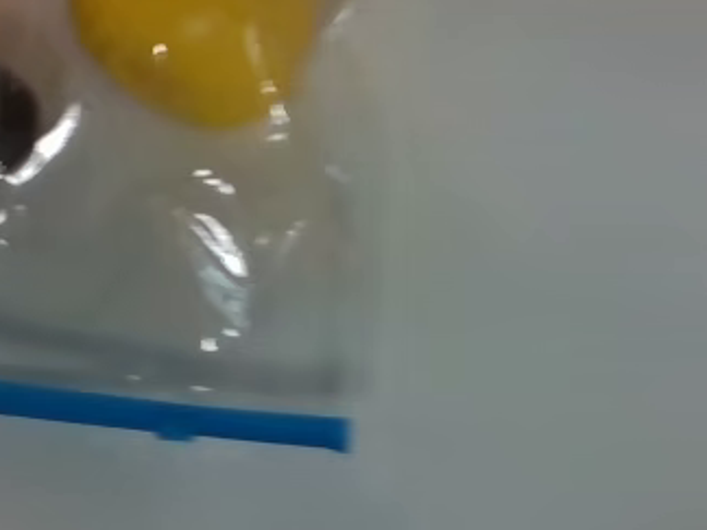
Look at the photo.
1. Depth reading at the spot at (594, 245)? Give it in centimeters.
41.5
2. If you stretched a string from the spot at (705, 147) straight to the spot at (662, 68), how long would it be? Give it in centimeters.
3.0
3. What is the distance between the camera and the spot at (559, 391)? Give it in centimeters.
40.1
